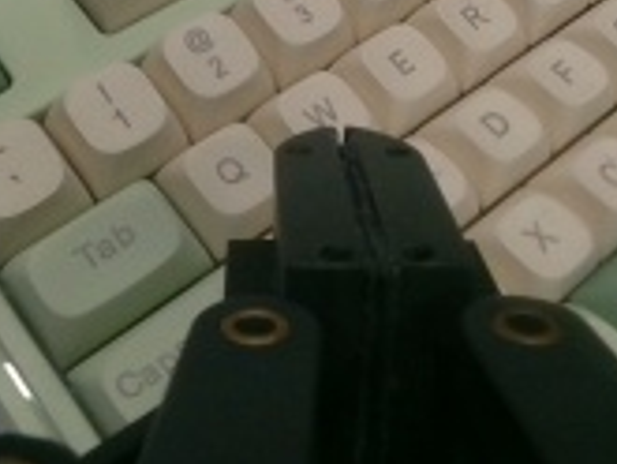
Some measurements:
Where along the depth axis is point (207, 458), counting from the camera?
Looks like 5.8 centimetres.
How far into the scene is point (540, 368), counting from the camera?
6.8 centimetres or so.
Given point (349, 203) and point (121, 39), return the one farther from the camera.
Point (121, 39), it's more distant.
Point (480, 31) from point (540, 368), distance?
They're about 9.4 centimetres apart.
